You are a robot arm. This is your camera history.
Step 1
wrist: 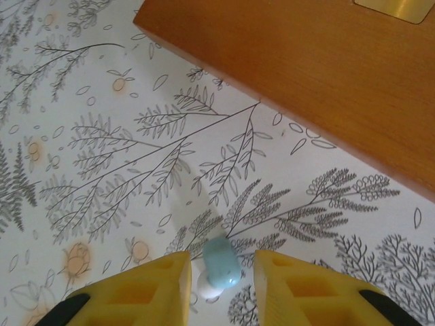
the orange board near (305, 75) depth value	11 centimeters.
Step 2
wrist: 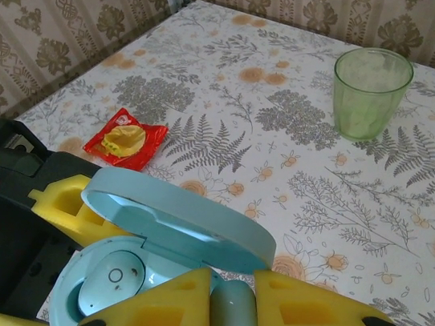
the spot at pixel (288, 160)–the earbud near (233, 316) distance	33 centimeters.
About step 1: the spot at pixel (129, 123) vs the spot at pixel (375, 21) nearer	The spot at pixel (375, 21).
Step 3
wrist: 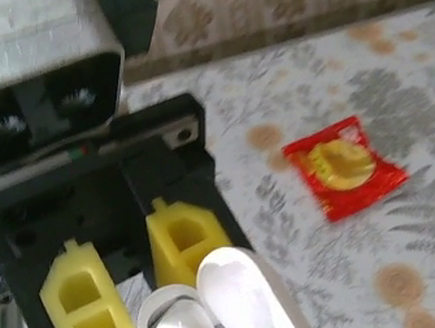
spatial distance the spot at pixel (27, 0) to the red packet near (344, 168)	41 centimeters.
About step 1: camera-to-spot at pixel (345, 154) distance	11 centimeters.
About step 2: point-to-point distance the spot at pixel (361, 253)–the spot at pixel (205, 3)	62 centimeters.
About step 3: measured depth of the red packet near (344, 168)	49 centimeters.
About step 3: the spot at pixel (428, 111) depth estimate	55 centimeters.
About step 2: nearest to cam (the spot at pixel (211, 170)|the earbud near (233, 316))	The earbud near (233, 316).
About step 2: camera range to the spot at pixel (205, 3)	70 centimeters.
